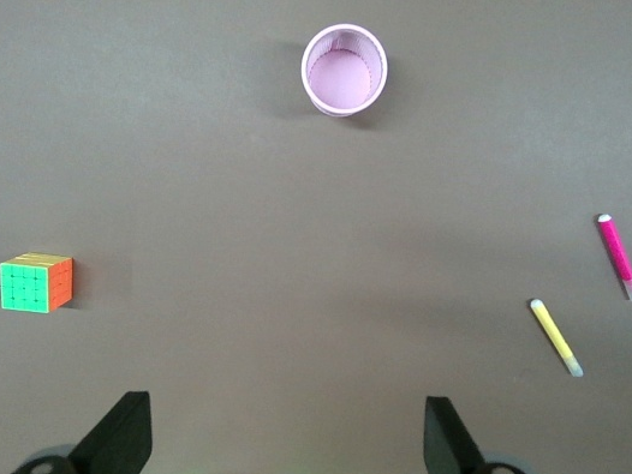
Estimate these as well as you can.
Operator: Give me the depth of the spot at (421,310). A rough figure will do. Tell me briefly.
Robot: Its depth is about 0.64 m.
Operator: Along the viewing direction, how far away is the spot at (264,389)? A rough figure will do. Tell me briefly.
Robot: 0.66 m.
Operator: Find the distance between the spot at (524,249) and the spot at (171,53). A rough figure will do. Tell me briefly.
Robot: Around 0.52 m.
Operator: Distance of the spot at (171,53) from the lens? A rough figure will do. Tell me briefly.
Robot: 0.58 m.
Operator: Along the viewing direction, how far away is the spot at (524,249)? A rough figure will do. Tell me briefly.
Robot: Maybe 0.62 m.
Operator: Say the depth of the spot at (488,407). A rough figure will do. Tell me briefly.
Robot: Close to 0.66 m.
